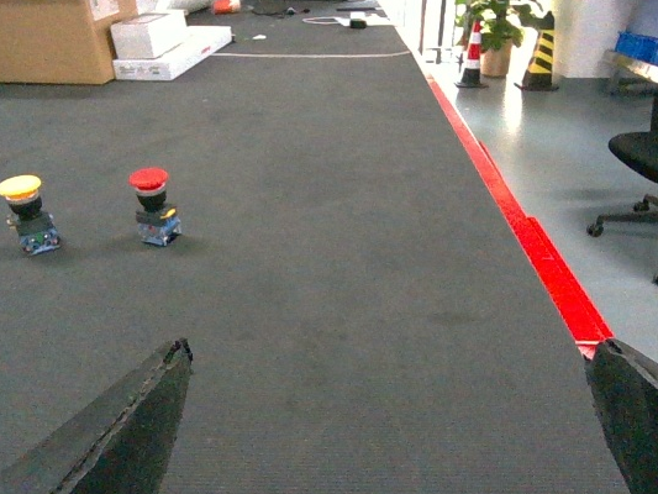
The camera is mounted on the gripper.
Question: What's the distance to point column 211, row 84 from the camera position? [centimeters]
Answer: It's roughly 115.1 cm from the lens.

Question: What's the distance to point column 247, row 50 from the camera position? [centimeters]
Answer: It's roughly 152.1 cm from the lens.

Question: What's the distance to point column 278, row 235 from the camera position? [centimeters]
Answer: It's roughly 56.8 cm from the lens.

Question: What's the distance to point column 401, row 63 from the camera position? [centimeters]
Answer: It's roughly 135.4 cm from the lens.

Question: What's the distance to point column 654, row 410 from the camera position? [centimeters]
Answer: It's roughly 8.1 cm from the lens.

